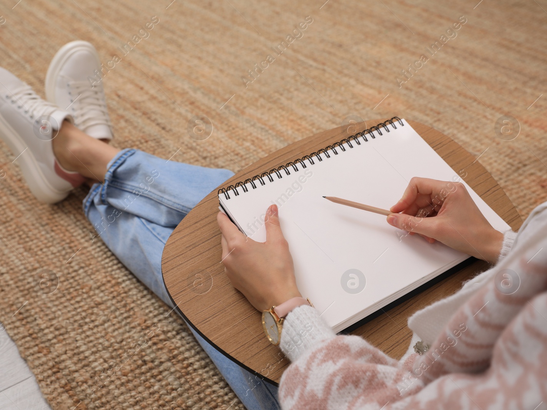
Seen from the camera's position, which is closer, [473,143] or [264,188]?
[264,188]

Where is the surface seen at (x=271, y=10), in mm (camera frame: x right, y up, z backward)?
(-10, 834, -1843)

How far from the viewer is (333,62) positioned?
1.61 meters

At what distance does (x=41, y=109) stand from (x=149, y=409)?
74cm

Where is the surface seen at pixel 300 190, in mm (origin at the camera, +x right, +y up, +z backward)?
(40, 22, -645)

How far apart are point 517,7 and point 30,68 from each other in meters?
1.99

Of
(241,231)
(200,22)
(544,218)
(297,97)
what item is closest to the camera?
(544,218)

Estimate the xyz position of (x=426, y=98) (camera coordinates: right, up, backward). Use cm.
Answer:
(53, 37, -148)

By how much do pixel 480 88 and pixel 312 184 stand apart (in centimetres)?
114

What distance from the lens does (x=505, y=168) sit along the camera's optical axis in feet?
4.15

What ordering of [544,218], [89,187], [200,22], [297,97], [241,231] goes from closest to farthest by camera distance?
[544,218] → [241,231] → [89,187] → [297,97] → [200,22]

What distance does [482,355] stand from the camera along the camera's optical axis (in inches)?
12.1

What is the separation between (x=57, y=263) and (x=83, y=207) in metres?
0.15

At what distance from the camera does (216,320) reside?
539 millimetres

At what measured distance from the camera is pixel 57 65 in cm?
117

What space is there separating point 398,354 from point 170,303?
550 mm

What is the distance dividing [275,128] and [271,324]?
96 cm

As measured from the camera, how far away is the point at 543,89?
1.50 meters

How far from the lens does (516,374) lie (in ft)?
0.87

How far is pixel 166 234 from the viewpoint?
31.9 inches

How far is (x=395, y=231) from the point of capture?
596 millimetres

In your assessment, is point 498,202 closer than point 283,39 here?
Yes
